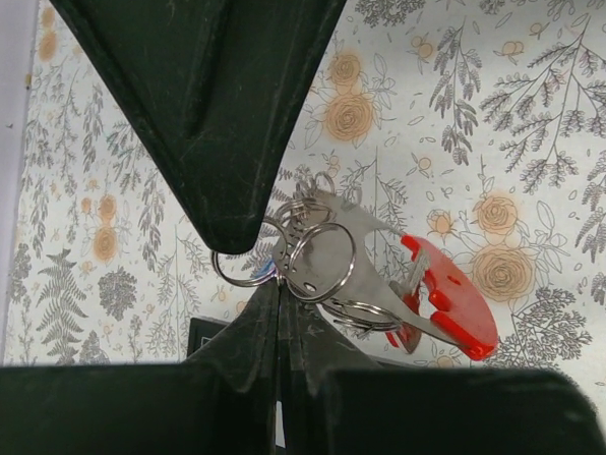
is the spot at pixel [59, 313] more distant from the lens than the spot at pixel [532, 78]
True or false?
True

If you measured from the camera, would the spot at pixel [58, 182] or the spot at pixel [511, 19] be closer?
The spot at pixel [511, 19]

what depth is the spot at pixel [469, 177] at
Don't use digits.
Three hundred twenty-four millimetres

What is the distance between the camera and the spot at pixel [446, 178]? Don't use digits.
Three hundred thirty-two millimetres

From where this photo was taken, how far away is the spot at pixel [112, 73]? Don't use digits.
Ninety-one millimetres

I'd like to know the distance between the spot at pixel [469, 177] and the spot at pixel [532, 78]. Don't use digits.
Seventy-nine millimetres

